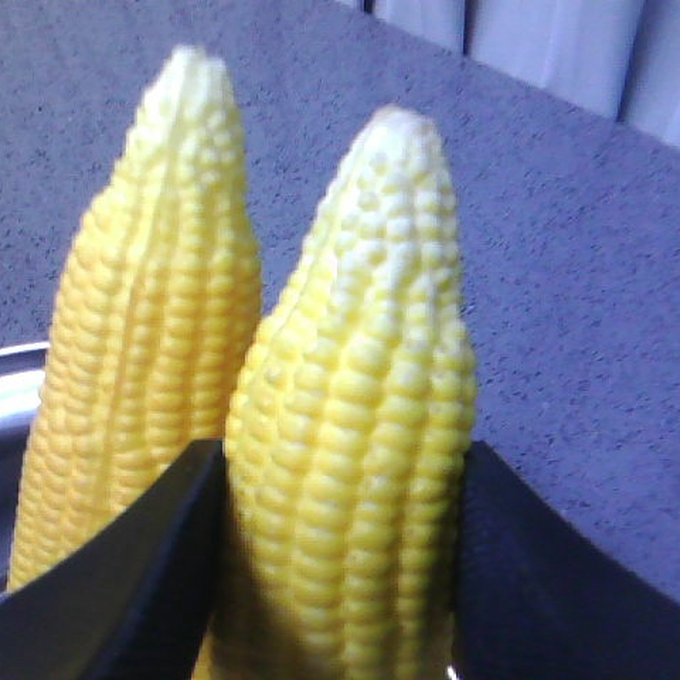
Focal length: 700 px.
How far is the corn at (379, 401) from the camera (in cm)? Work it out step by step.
Actual size ≈ 3.3 cm
Edges: (237, 386), (474, 411)
Apparent size = √((474 − 237)² + (411 − 386)²) = 238 px
Depth = focal length × actual size / apparent size = 700 × 3.3 / 238 = 9.7 cm
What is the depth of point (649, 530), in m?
0.289
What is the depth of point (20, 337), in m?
0.371
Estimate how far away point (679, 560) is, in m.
0.282
